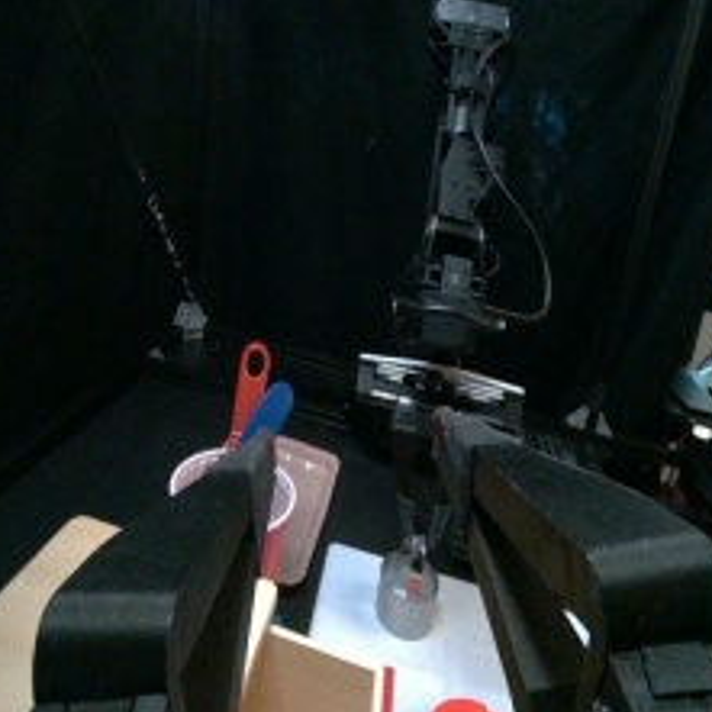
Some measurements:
Question: Which of the spot at pixel 700,616 and the spot at pixel 523,62 is the camera farther from?
Answer: spot at pixel 523,62

Question: What is the depth value of the spot at pixel 658,623? In mm, please.
Answer: 60

Question: How long would a straight line from the spot at pixel 523,62 to the spot at pixel 658,623 be? In mm, please.
Answer: 846

Question: From where this photo was taken, how far away is the spot at pixel 610,623? In mm, please.
Answer: 60

Question: Need depth of the spot at pixel 66,694 from the camera. In mm, please.
Answer: 57

